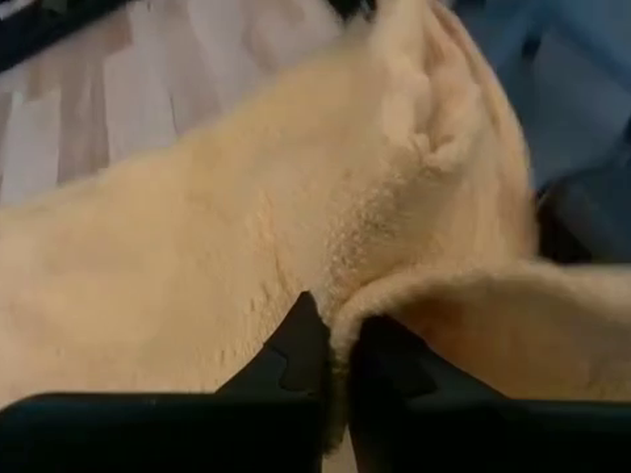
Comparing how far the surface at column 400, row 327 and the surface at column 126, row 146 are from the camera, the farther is the surface at column 126, row 146.
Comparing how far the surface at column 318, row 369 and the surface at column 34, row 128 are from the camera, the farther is the surface at column 34, row 128.
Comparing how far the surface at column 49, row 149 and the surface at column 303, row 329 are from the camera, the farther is the surface at column 49, row 149.
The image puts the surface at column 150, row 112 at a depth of 33.1 cm.
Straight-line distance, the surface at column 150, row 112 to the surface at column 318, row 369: 31.8 cm.
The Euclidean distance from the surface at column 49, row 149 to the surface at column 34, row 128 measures 4.9 cm.
